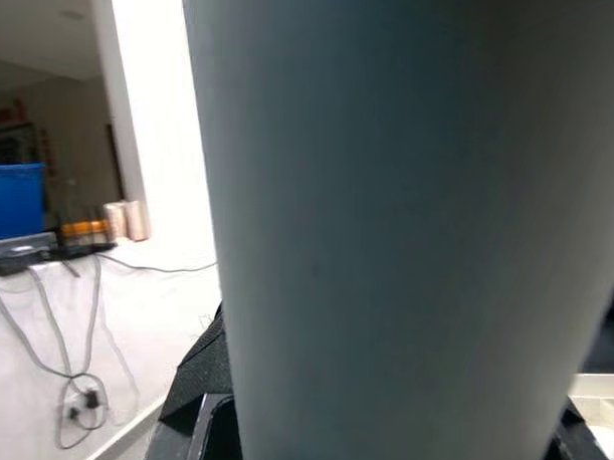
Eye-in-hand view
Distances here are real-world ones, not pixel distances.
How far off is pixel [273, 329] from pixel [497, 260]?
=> Approx. 0.029 m.
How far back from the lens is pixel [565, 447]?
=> Approx. 0.061 m.
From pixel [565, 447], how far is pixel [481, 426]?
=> Approx. 0.016 m.
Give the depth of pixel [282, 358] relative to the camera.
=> Approx. 0.055 m.
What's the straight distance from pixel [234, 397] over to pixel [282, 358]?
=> Approx. 0.015 m.
